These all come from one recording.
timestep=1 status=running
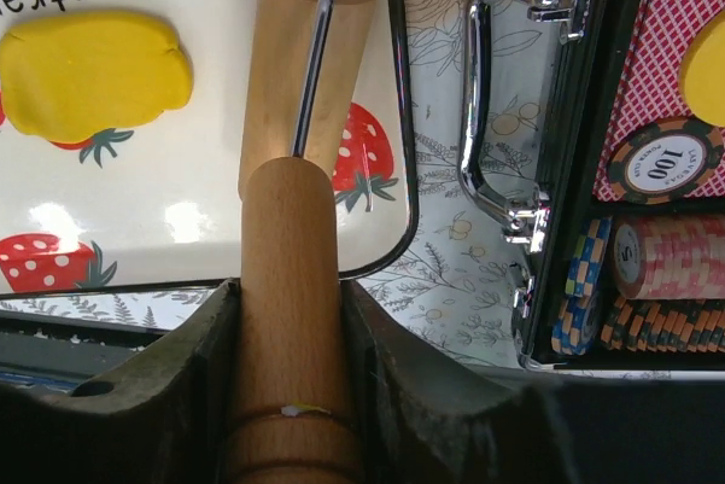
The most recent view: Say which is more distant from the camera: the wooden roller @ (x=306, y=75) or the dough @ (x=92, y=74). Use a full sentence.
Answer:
Between the wooden roller @ (x=306, y=75) and the dough @ (x=92, y=74), the one lying at greater depth is the dough.
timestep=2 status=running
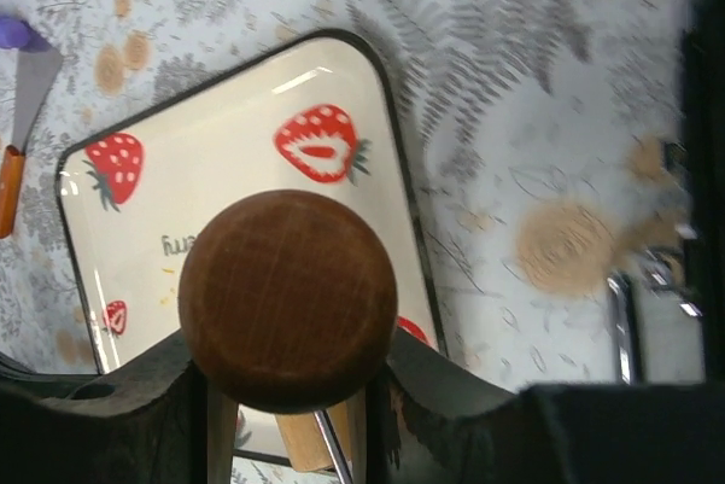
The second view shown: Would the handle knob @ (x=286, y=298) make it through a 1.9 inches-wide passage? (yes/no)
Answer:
yes
